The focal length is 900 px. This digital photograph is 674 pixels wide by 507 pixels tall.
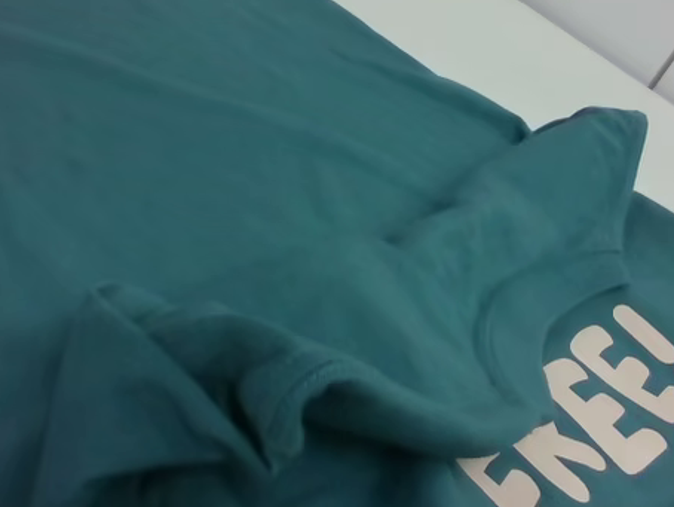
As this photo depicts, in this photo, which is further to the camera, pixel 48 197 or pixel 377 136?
pixel 377 136

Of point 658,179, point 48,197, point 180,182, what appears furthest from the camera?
point 658,179

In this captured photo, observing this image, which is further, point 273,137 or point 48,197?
point 273,137

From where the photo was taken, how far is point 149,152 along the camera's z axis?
0.400 metres

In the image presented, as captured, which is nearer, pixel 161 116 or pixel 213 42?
pixel 161 116

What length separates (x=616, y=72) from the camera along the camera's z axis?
896mm

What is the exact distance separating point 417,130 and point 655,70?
45.3cm

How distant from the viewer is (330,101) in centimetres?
52.4

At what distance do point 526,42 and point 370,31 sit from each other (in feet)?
0.819

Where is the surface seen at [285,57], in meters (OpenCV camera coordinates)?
(-0.031, -0.119, 0.550)

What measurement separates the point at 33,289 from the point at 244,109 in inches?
7.98

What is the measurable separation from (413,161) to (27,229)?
0.247 meters

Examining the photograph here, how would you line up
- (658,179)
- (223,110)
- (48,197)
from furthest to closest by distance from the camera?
1. (658,179)
2. (223,110)
3. (48,197)

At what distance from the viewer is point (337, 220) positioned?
0.424 meters

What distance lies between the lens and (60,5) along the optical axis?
18.77 inches

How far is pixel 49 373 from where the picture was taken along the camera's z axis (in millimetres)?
273

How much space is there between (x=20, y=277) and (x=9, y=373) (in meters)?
0.044

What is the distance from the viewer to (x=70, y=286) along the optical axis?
307 millimetres

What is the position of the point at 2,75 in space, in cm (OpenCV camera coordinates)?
(-14.7, -7.9, 39.6)

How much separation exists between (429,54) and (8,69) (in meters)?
0.365

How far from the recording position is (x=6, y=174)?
34.1 centimetres

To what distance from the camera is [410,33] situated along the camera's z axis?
2.321ft

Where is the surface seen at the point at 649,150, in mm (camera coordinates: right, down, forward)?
(246, -81, 734)
